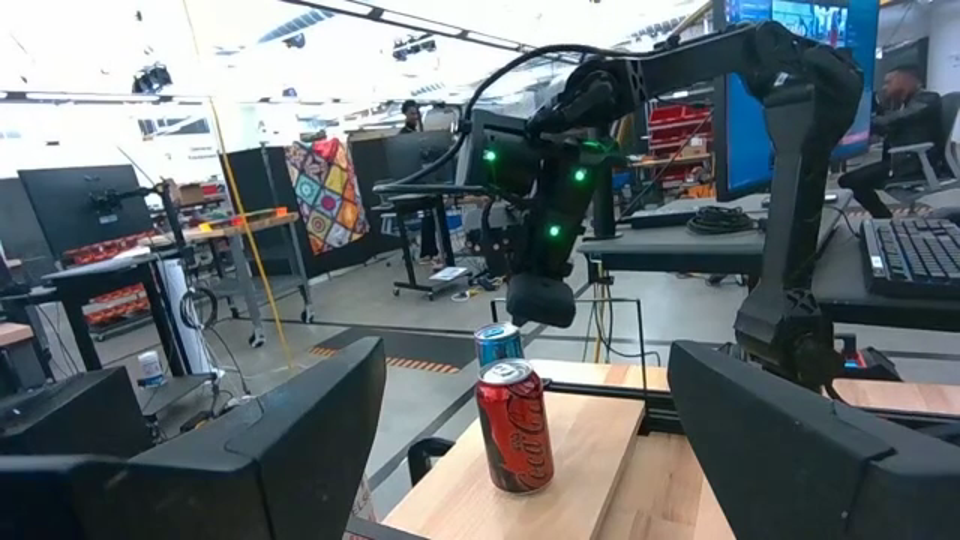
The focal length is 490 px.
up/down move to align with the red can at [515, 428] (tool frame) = 237 mm down
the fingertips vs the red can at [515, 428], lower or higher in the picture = higher
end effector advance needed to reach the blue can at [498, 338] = 385 mm
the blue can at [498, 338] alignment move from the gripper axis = 4 mm right, 194 mm down
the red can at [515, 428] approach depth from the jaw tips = 284 mm
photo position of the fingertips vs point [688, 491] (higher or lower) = higher
